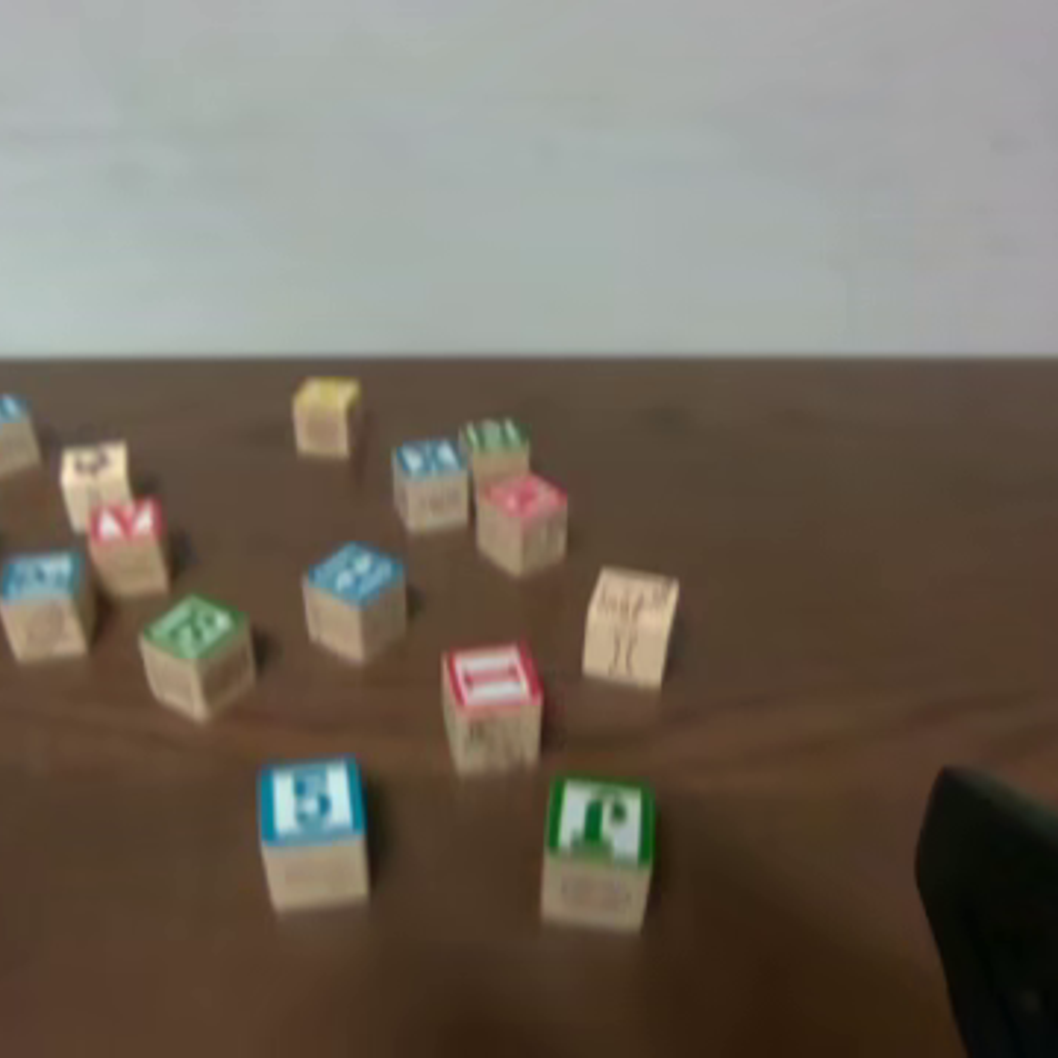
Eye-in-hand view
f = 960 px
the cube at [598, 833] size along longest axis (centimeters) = 4.1
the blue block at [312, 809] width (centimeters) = 2.9
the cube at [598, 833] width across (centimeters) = 2.8
